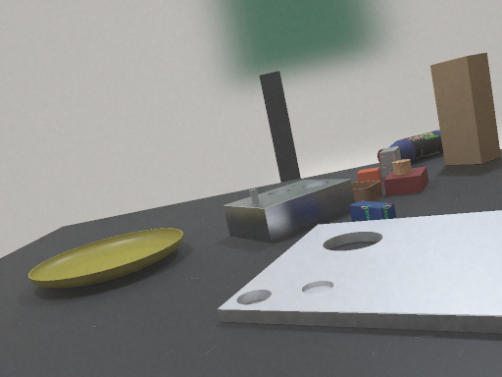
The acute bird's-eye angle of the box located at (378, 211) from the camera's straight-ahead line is 26°.
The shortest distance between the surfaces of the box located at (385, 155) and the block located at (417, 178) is 7cm.
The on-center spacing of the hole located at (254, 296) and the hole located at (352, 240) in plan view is 13cm.
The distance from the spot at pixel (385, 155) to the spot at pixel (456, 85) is 14cm.
